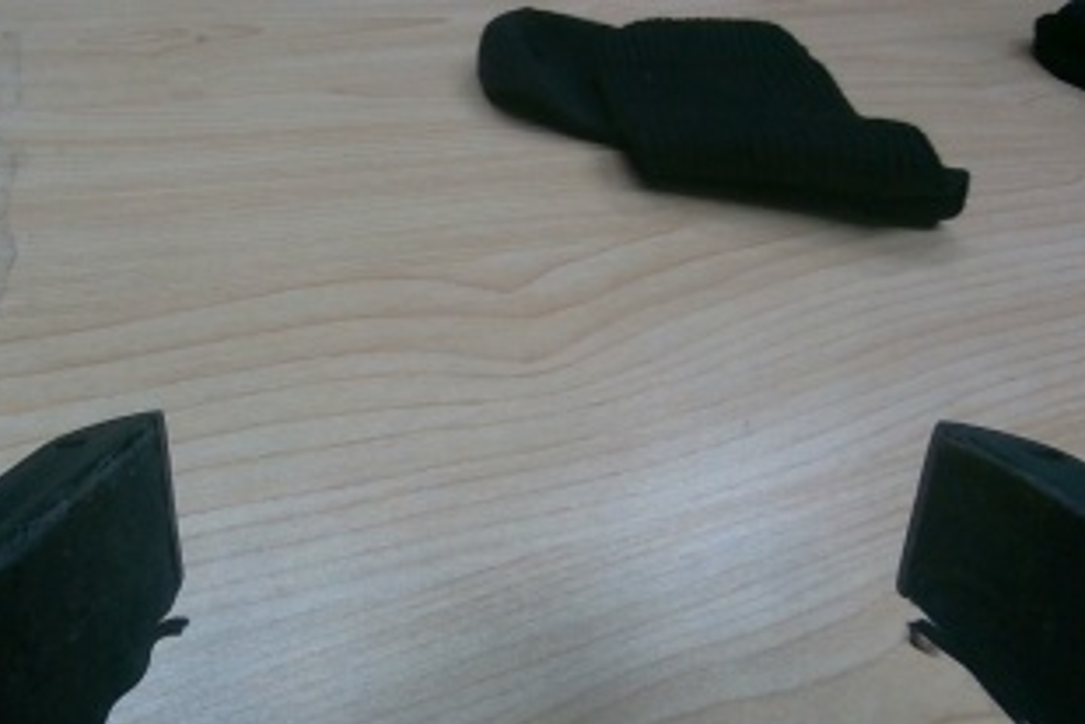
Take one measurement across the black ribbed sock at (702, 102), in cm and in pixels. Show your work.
Physical span ≈ 13.5 cm
Edge pixels: (480, 70), (927, 136)
Span in pixels = √((927 − 480)² + (136 − 70)²) = 452 px
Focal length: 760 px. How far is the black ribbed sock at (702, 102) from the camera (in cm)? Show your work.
Depth = focal length × physical span ÷ span in pixels = 760 × 13.5 ÷ 452 = 22.7 cm
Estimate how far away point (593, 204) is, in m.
0.223
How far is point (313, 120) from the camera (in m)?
0.241
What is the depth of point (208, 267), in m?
0.189
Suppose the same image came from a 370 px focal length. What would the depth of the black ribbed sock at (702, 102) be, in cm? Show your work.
Depth = focal length × physical span ÷ span in pixels = 370 × 13.5 ÷ 452 = 11.1 cm
